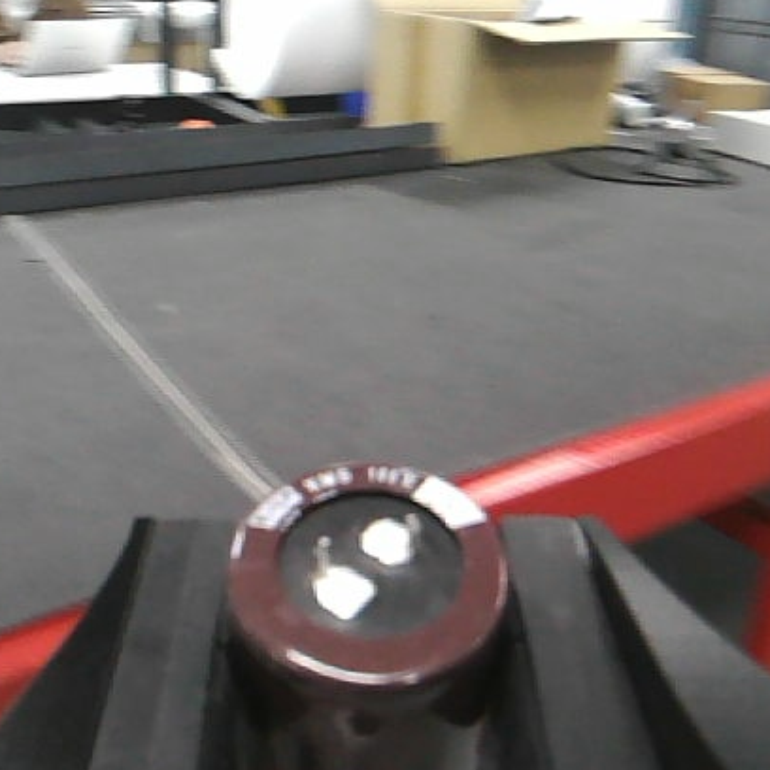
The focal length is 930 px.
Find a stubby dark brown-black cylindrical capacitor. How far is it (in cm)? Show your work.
Position in the image: (370, 569)
Endpoints: (234, 639), (493, 639)
Apparent size = 493 - 234 = 259 px
Physical size ≈ 2.5 cm
Distance from the camera = focal length × physical size / apparent size = 930 × 2.5 / 259 = 9.0 cm
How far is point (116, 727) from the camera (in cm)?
7.9
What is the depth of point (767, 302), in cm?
99.5
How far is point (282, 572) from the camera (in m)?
0.096
